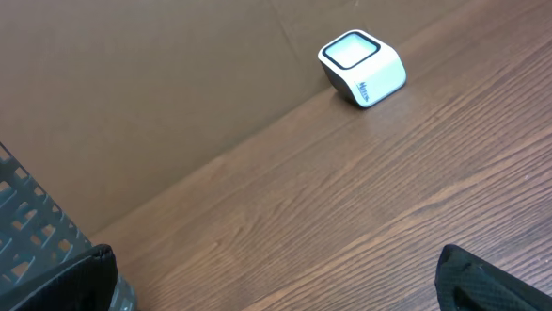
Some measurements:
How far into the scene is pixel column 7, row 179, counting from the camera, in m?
~0.240 m.

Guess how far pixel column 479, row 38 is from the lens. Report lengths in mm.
~481 mm.

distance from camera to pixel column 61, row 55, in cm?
~52.1 cm.

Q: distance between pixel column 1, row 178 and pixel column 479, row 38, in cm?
~62.4 cm.

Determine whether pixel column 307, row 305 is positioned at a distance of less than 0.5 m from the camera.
Yes.

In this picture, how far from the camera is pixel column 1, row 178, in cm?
~23.6 cm.

